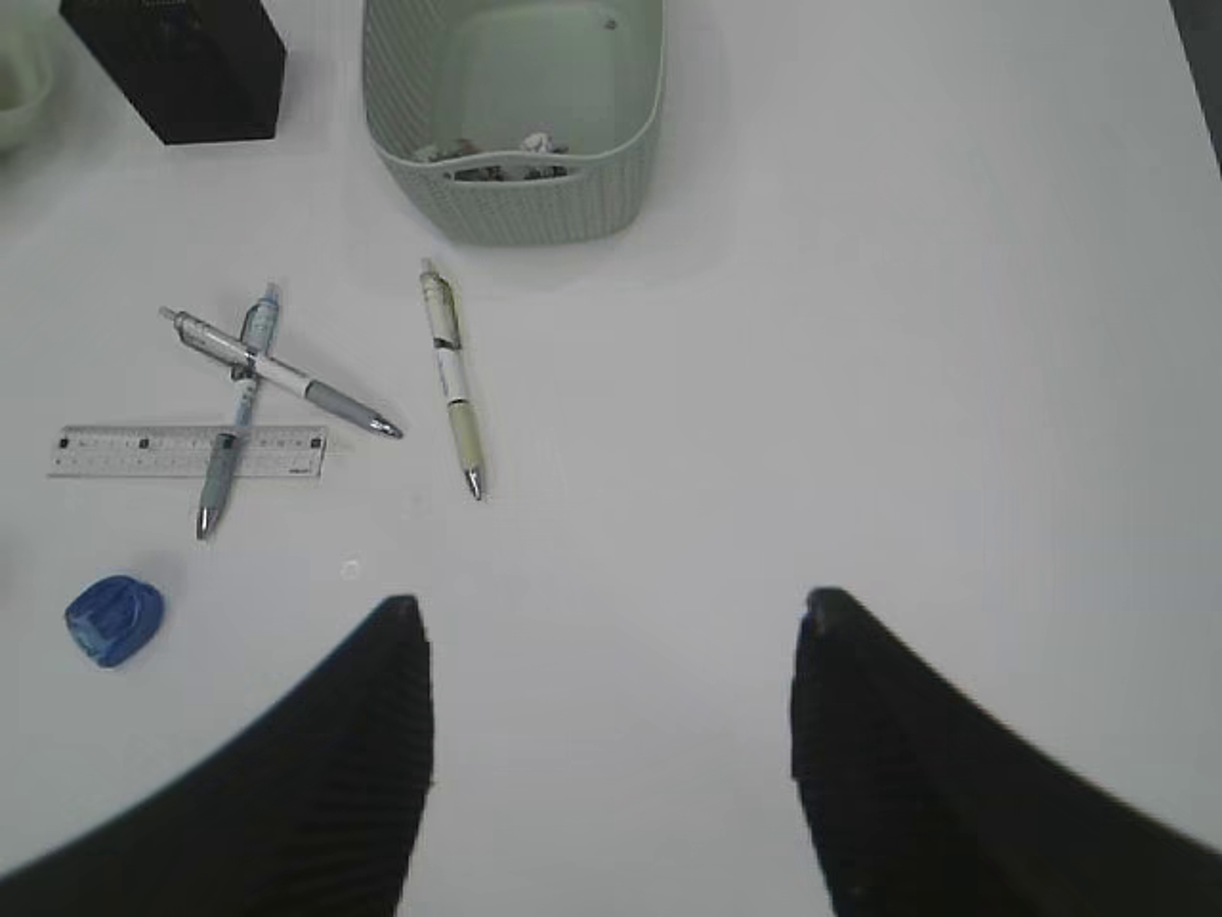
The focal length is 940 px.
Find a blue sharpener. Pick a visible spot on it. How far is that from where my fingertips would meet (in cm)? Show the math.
Where the fingertips would meet: at (606, 618), depth ≈ 12.1 cm
Blue sharpener: at (117, 616), depth ≈ 46.5 cm
Forward = object depth - fingertip depth = 46.5 - 12.1 = 34.4 cm
Right of the fingertips ≈ -24.4 cm
Down from the fingertips ≈ 7.0 cm
Straight-line distance = sqrt(forward^2 + right^2 + down^2) = sqrt(34.4^2 + (-24.4)^2 + 7.0^2) = 42.8 cm
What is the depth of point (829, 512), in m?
0.472
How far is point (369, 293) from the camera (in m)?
0.541
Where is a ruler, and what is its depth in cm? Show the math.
Pixel: (86, 449)
Opposite edges: (52, 451), (323, 451)
Size in the image = 323 - 52 = 271 px
Physical size ≈ 15.3 cm
Distance = focal length * physical size / size in the image = 940 * 15.3 / 271 = 53.1 cm
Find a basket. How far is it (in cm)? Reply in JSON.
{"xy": [485, 75], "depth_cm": 59.2}
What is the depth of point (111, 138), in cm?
59.7
